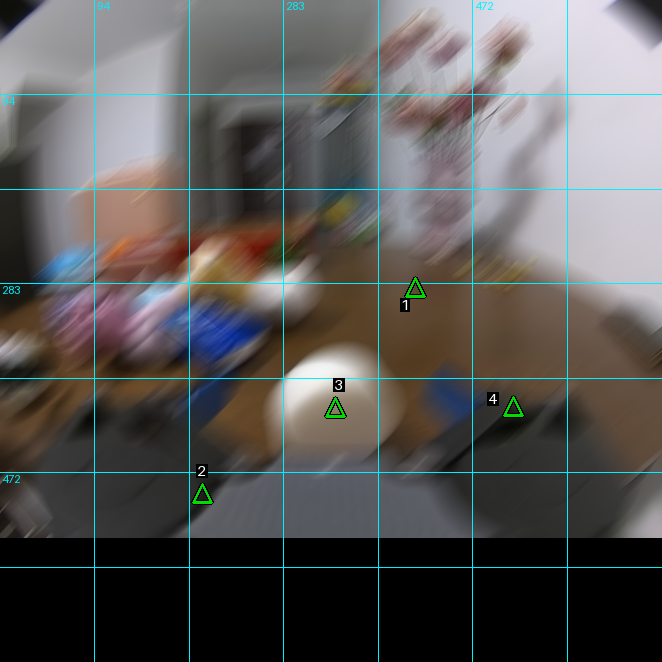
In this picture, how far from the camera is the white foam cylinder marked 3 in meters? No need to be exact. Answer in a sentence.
From where the picture was taken, the white foam cylinder marked 3 is about 0.14 m away.
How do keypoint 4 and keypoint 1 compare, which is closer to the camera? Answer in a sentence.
The nearer to the camera, of keypoint 4 and keypoint 1, is keypoint 4.
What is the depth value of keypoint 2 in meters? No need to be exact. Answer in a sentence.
The distance from the camera to keypoint 2 is 0.04 m.
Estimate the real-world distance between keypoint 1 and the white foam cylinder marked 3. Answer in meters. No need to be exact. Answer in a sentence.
The estimated distance from the white foam cylinder marked 3 to keypoint 1 is 0.33 m.
